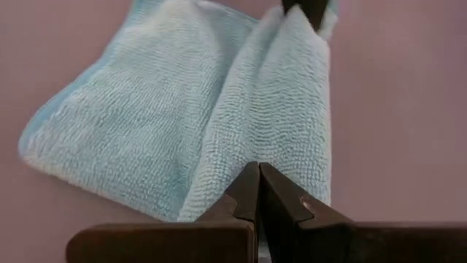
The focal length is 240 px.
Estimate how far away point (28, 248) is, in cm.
10.0
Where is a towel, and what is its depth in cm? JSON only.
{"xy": [198, 99], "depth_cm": 13.9}
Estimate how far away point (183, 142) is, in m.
0.129
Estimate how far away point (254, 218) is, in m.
0.062
